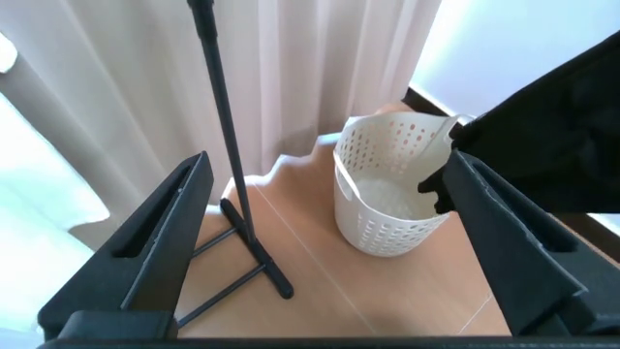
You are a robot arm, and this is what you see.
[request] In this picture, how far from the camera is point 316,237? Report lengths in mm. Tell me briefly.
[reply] Point 316,237 appears at a camera distance of 1087 mm.
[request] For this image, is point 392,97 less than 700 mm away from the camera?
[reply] No.
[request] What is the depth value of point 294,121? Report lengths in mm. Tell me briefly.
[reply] The distance from the camera to point 294,121 is 1091 mm.
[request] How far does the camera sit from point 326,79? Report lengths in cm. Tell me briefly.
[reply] The range from the camera to point 326,79 is 103.1 cm.
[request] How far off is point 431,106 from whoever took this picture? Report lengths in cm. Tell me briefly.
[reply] The depth of point 431,106 is 139.6 cm.
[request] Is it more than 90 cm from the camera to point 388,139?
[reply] Yes.
